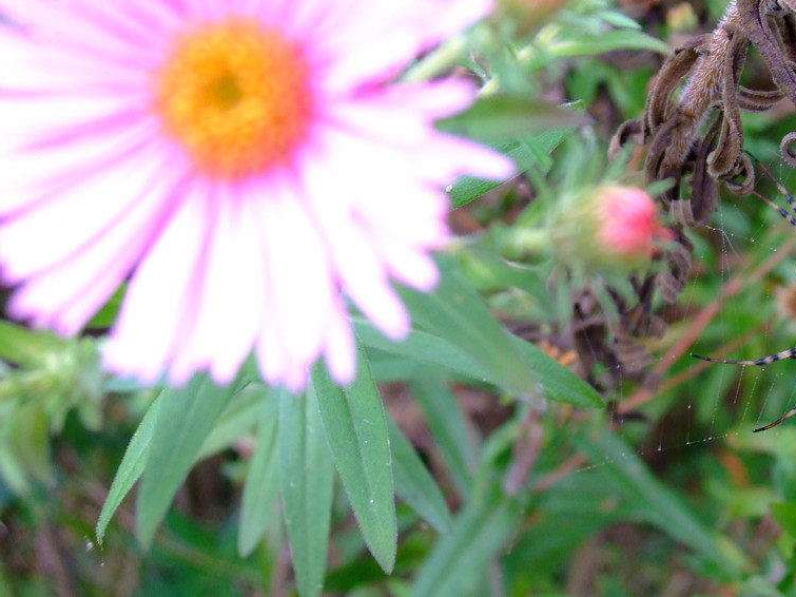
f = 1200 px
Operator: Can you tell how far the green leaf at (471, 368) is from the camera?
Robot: 13.2 cm
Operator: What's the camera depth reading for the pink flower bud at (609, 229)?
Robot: 10.5 cm
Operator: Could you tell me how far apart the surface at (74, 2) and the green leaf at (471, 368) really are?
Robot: 5.7 cm
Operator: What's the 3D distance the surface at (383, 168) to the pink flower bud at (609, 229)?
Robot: 2.1 cm
